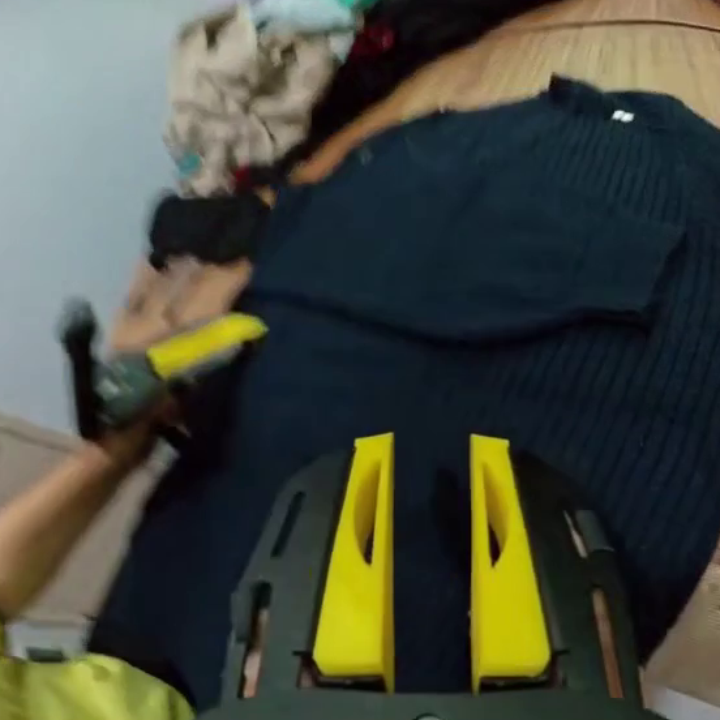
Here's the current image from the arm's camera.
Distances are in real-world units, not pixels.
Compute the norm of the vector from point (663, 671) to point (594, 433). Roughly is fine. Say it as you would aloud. Seven inches
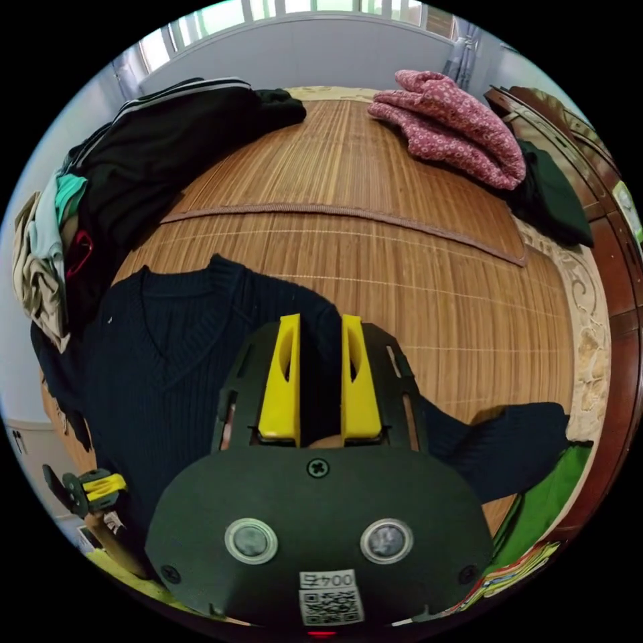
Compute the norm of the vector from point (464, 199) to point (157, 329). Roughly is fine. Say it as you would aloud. Twenty-five inches
